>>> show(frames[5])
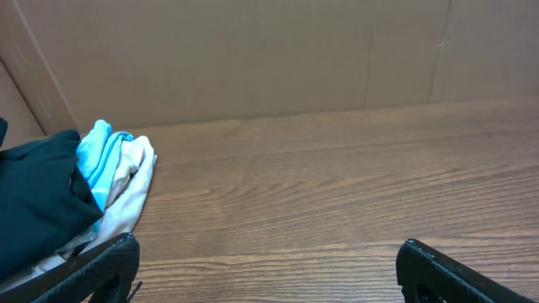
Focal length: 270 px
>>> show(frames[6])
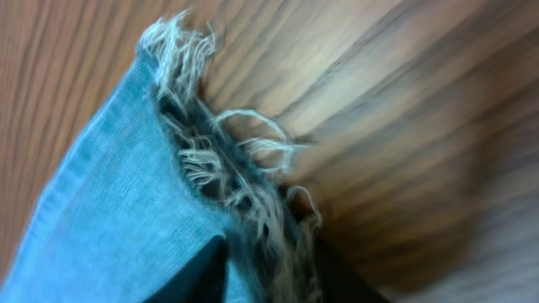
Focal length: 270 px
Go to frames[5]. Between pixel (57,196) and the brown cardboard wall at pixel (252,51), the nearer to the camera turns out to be pixel (57,196).
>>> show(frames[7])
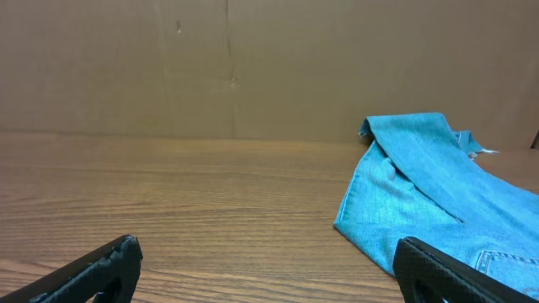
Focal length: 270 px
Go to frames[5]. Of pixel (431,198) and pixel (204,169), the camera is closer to pixel (431,198).
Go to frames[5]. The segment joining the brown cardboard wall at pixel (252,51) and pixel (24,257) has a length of 46.3 centimeters.
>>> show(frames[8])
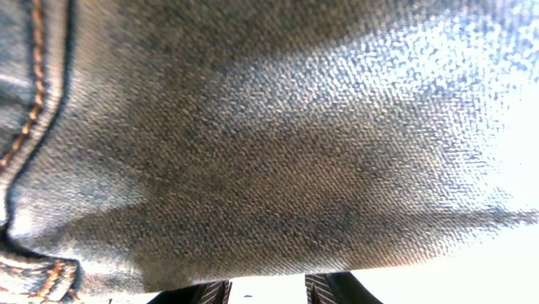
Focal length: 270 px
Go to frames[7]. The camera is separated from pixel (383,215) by 38.7 centimeters.
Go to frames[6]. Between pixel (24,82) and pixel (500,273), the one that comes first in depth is pixel (500,273).
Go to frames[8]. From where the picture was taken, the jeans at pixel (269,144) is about 6.5 centimeters away.
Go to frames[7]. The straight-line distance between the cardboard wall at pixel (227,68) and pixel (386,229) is 42.5 centimeters.
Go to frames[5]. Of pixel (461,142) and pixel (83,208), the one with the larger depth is pixel (461,142).
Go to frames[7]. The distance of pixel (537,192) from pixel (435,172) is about 15.6 centimeters.
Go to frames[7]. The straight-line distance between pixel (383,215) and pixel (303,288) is 16.9 centimeters.
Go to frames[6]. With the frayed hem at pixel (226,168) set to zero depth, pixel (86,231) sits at 5.9 centimeters.
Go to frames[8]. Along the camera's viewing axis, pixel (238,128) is 6.3 centimeters out.
